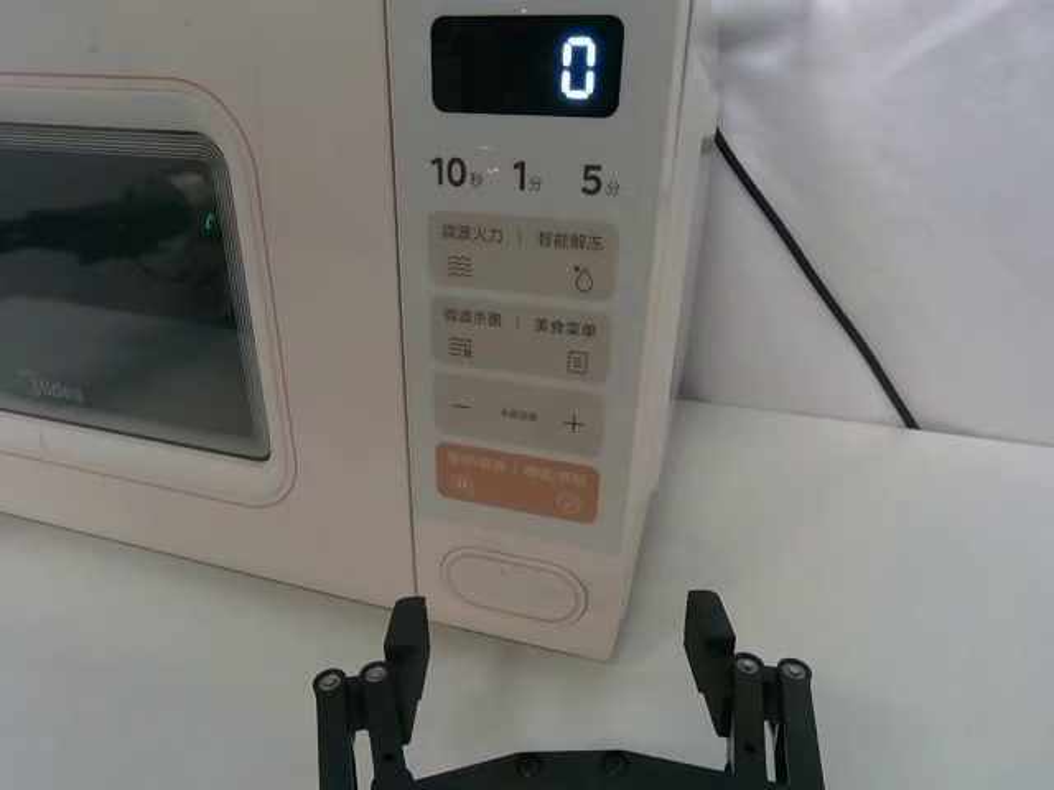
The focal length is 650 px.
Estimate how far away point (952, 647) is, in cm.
27.8
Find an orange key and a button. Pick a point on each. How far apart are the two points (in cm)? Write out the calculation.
Orange key: pixel (519, 481), depth ≈ 22.5 cm
Button: pixel (513, 586), depth ≈ 24.6 cm
Offset in the image plane ≈ 4.3 cm
Depth offset = 24.6 - 22.5 = 2.1 cm
Distance = √(offset in the image plane² + depth offset²) = √(4.3² + 2.1²) = 4.8 cm
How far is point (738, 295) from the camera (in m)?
0.47
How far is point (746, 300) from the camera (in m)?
0.47
